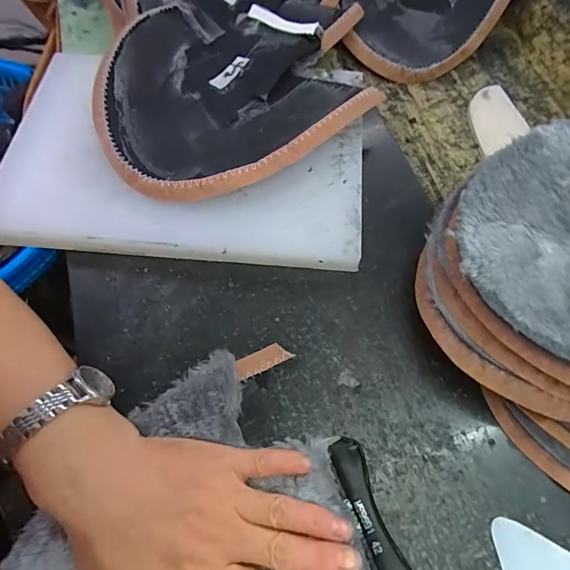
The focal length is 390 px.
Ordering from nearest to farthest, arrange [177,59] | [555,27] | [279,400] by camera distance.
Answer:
[279,400]
[177,59]
[555,27]

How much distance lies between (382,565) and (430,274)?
17.7cm

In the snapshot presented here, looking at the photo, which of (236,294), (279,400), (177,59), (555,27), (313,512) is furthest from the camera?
(555,27)

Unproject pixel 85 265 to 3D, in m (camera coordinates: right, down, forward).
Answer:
(-0.164, -0.016, 0.318)

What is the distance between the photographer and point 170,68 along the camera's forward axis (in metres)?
0.328

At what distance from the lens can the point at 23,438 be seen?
203mm

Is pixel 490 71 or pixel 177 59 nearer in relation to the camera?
pixel 177 59

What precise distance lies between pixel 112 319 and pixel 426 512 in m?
0.252

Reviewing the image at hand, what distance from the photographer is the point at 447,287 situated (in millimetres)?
254

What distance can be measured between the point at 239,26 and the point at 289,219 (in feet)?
0.761

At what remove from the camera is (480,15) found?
1.340 feet

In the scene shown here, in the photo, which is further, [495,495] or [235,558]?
[495,495]

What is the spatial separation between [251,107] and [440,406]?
0.277m

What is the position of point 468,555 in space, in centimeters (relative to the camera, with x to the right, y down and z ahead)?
(11.0, 16.2, 23.8)

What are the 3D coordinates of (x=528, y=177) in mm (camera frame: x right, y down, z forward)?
(159, -71, 250)

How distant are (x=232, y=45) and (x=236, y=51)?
0.014 meters

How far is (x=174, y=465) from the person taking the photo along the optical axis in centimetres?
22.5

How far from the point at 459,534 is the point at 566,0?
0.497 meters

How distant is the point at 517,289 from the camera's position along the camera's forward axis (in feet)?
0.707

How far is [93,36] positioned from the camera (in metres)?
0.497

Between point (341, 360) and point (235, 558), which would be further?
point (341, 360)

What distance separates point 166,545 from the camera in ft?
0.666

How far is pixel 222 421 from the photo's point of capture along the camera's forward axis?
25.1 centimetres
